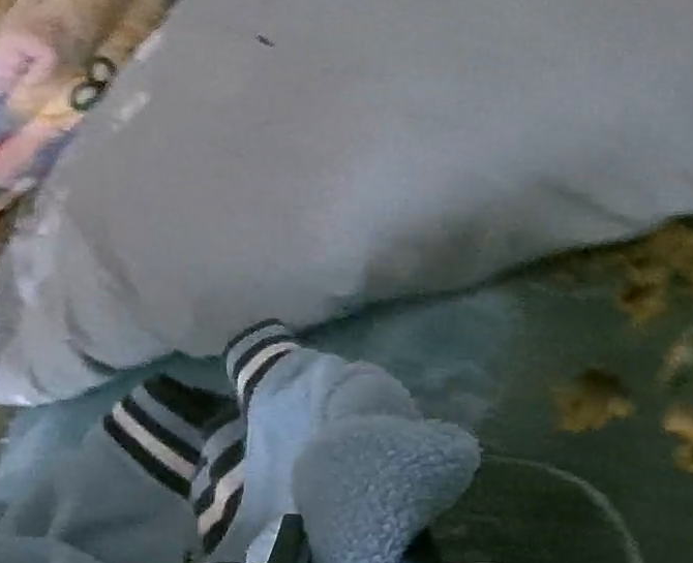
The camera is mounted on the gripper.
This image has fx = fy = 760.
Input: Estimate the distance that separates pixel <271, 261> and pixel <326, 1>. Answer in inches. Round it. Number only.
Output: 7
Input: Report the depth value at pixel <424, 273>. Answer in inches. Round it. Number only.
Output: 13
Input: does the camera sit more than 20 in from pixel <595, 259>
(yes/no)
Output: no
